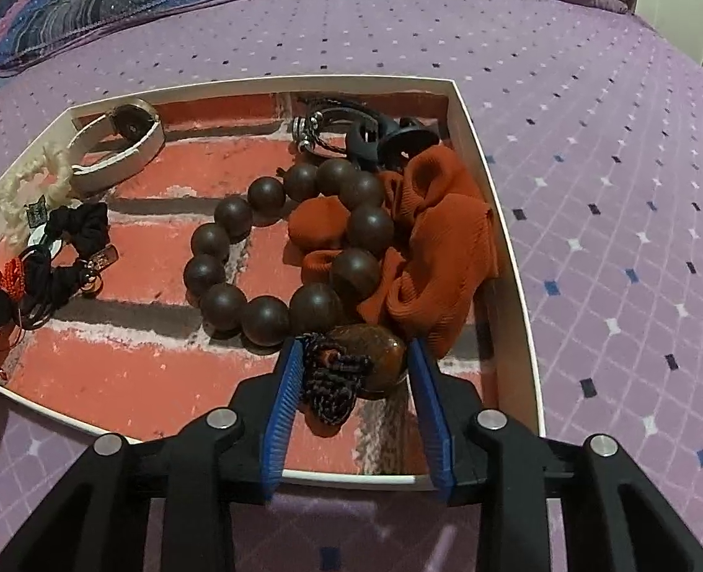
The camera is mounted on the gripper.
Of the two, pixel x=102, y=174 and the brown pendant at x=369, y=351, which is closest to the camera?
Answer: the brown pendant at x=369, y=351
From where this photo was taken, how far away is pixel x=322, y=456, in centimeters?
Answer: approximately 12.4 cm
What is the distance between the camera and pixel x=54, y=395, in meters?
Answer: approximately 0.132 m
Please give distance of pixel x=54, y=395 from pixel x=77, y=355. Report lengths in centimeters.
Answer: approximately 2.3 cm
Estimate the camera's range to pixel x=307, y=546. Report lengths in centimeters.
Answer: approximately 10.4 cm
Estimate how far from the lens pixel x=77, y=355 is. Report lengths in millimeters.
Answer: approximately 145 mm
